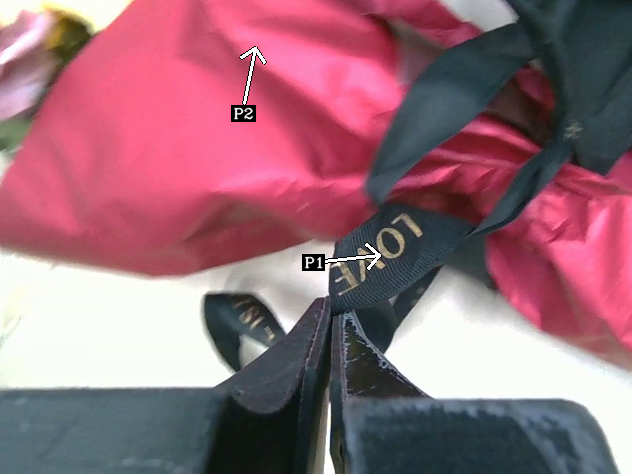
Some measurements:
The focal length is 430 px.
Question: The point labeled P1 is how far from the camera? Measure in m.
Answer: Approx. 0.141 m.

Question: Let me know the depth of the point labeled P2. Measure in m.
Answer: Approx. 0.165 m.

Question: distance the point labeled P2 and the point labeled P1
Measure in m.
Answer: Approx. 0.092 m.

